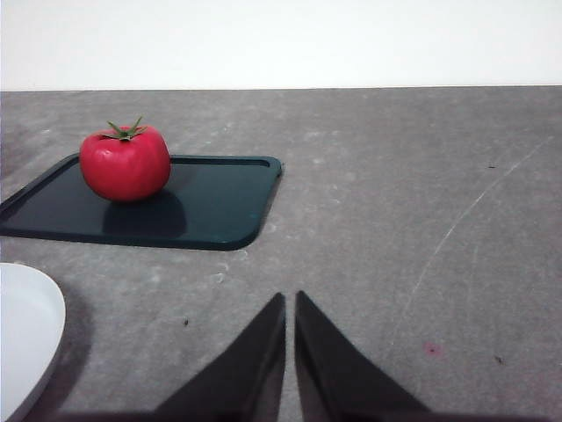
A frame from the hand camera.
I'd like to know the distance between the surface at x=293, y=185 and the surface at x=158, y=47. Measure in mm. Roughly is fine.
My estimate is 448 millimetres.
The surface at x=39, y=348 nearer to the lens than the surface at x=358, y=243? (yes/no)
yes
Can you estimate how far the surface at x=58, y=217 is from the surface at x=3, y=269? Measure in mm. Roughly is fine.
It comes to 90 millimetres.
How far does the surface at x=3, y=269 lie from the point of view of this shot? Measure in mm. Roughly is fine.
Somewhere near 299 millimetres.
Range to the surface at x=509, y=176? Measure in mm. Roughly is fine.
The camera is 404 millimetres from the surface at x=509, y=176.
